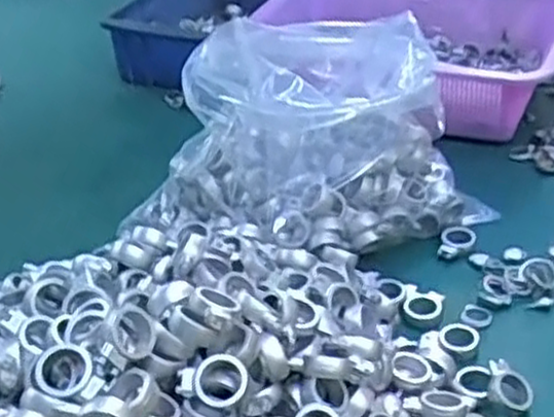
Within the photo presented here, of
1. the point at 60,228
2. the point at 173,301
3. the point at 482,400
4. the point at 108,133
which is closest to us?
the point at 173,301

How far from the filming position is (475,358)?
0.506 m

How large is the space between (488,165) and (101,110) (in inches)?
16.67

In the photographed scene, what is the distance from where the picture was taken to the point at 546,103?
0.755 metres

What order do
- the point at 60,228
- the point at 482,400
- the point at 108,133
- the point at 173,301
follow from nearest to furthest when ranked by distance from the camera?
the point at 173,301 < the point at 482,400 < the point at 60,228 < the point at 108,133

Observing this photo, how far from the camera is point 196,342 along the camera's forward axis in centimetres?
39.6

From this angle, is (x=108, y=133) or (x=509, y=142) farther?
(x=108, y=133)

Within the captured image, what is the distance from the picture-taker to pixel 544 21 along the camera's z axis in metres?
0.767

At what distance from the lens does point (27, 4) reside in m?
1.124

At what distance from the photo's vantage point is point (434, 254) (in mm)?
600

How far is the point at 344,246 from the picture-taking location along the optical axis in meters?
0.582

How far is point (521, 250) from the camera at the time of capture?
0.584 meters

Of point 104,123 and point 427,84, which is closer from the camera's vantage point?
point 427,84

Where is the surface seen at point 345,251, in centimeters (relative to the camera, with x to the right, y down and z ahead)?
(4.9, 3.0, 56.6)

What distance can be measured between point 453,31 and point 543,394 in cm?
43.3

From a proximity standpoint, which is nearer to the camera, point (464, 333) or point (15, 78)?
point (464, 333)

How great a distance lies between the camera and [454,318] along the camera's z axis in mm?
540

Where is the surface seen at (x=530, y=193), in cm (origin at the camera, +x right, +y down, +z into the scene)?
(20.8, -1.2, 65.6)

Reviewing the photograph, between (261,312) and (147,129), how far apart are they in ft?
1.492

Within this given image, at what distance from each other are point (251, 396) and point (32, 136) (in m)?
0.521

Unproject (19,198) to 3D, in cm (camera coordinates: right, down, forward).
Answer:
(-23.9, -0.9, 75.6)

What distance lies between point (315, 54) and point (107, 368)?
0.383m

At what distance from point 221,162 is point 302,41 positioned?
0.132m
